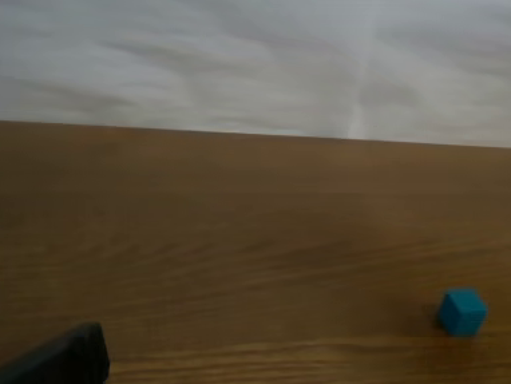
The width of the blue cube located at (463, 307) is 3.7 centimeters.
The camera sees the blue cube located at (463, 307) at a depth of 35.1 centimeters.
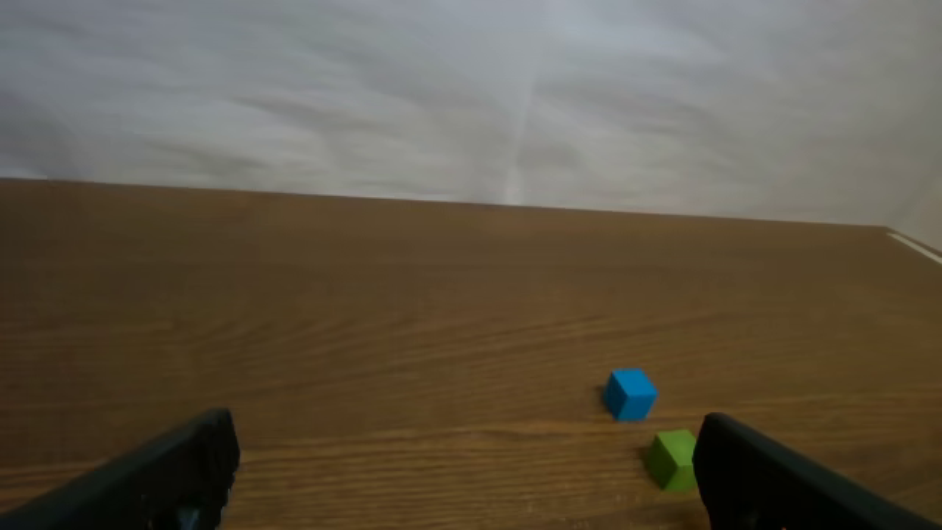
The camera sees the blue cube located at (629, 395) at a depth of 34.8 centimeters.
